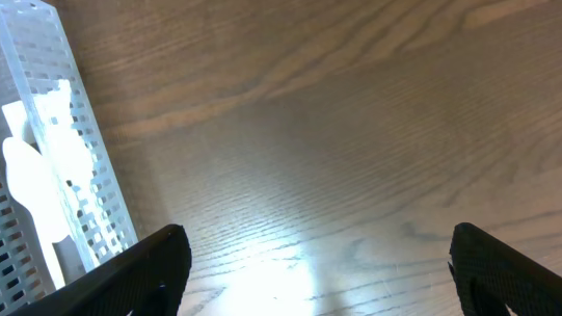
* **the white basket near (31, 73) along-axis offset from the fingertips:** 196 millimeters
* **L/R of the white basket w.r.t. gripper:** Left
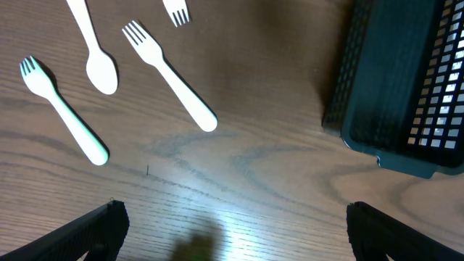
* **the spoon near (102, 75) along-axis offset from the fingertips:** 217 millimeters
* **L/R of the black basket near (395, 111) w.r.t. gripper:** Right
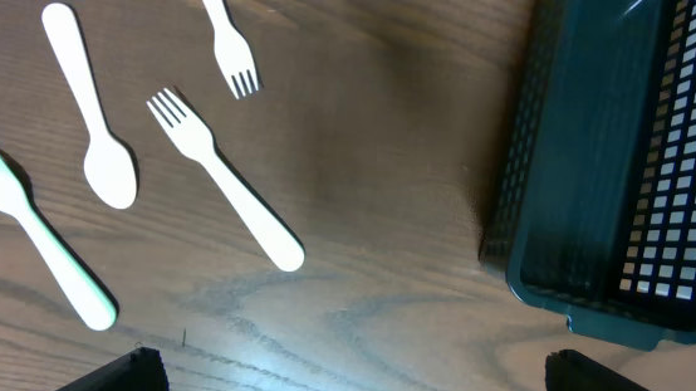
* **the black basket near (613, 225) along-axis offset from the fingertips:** 214 millimeters
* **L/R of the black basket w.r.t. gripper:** Right
